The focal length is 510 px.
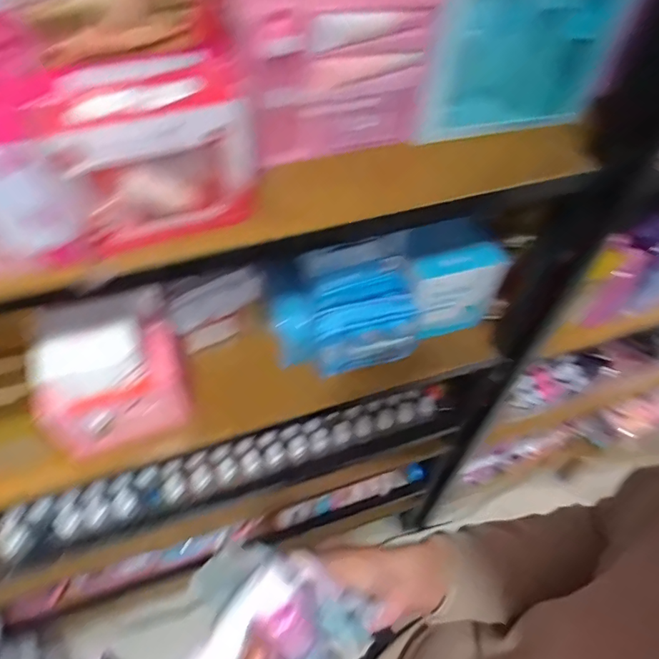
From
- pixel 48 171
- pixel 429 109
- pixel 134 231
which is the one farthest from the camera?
pixel 429 109

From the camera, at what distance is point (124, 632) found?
4.136 feet

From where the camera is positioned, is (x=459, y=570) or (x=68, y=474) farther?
(x=68, y=474)

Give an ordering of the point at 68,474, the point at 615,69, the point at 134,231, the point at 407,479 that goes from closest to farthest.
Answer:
the point at 134,231, the point at 615,69, the point at 68,474, the point at 407,479

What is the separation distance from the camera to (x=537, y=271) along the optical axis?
750mm

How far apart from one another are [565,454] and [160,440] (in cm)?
117.1

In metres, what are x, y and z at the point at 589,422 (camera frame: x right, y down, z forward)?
(0.659, 0.237, 1.294)

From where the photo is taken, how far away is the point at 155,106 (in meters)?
0.339

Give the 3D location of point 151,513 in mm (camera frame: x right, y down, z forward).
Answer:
(-302, 311, 862)

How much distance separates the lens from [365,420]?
3.037 feet

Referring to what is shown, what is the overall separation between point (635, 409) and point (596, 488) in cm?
46.5

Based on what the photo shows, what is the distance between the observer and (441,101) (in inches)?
28.57

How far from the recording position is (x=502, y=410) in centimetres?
104.2

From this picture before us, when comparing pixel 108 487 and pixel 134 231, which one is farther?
pixel 108 487

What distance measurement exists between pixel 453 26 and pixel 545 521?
521 millimetres

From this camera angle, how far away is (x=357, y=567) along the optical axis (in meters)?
0.410

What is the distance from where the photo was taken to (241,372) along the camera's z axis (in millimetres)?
818

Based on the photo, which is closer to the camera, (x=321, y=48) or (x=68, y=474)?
(x=321, y=48)

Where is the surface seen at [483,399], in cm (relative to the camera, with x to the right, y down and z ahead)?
(28.3, 13.0, 93.8)

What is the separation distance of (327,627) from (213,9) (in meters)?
0.473

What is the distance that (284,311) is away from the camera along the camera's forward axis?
26.03 inches

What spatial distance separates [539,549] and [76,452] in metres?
0.524

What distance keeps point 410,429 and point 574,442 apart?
2.220 feet
